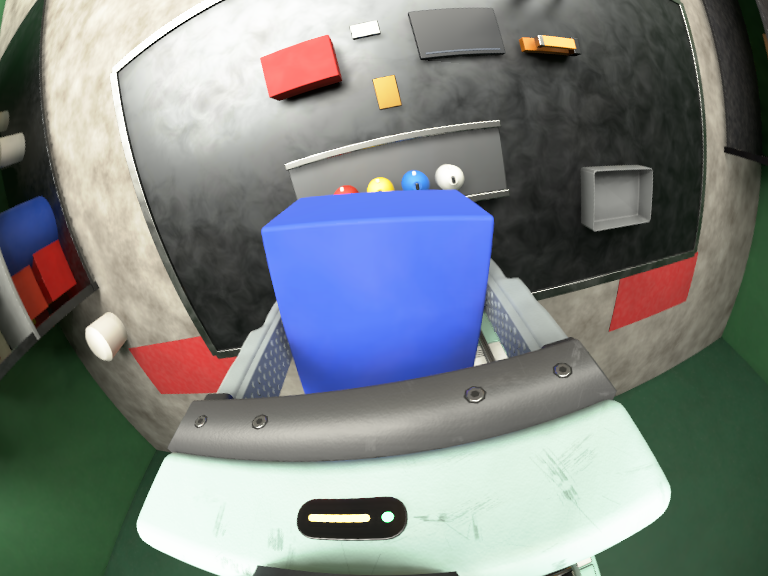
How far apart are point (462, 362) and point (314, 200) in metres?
0.111

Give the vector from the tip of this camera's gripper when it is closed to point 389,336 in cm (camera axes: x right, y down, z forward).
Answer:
(0.3, 1.9, -2.5)

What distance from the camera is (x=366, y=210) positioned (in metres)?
0.114

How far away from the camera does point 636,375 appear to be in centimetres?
206.4

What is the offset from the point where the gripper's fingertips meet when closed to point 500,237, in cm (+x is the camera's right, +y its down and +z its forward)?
(23.7, -10.5, 40.1)

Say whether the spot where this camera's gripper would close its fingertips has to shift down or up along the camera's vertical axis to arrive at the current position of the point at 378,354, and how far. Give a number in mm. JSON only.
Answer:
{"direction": "down", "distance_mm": 28}

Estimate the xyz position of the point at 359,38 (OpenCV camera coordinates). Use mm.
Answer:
(-42, -431, 373)

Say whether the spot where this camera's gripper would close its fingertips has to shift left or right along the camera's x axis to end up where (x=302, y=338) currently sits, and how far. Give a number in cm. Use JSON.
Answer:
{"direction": "left", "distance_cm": 3.6}

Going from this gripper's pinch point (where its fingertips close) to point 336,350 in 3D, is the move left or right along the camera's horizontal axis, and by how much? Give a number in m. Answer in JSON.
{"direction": "left", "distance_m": 0.021}

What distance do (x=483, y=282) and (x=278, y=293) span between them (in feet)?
0.280

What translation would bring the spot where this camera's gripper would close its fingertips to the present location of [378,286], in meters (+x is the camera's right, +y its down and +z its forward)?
(-0.001, -0.003, -0.037)

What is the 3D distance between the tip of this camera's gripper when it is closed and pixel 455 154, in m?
0.403

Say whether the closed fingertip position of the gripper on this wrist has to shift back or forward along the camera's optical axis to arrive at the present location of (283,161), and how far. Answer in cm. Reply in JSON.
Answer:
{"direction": "forward", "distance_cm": 32.7}

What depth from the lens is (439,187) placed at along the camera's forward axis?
0.485m

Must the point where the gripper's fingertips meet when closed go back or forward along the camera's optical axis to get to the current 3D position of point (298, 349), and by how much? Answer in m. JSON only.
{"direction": "back", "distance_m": 0.021}

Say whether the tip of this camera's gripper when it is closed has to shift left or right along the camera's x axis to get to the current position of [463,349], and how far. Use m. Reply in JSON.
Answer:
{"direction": "right", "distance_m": 0.038}

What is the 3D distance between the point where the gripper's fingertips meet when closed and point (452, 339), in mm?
45

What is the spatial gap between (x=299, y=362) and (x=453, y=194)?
11.4 cm

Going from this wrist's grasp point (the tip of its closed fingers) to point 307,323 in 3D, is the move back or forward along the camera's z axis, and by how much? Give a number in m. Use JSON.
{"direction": "back", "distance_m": 0.029}

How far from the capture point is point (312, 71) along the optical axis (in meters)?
0.365
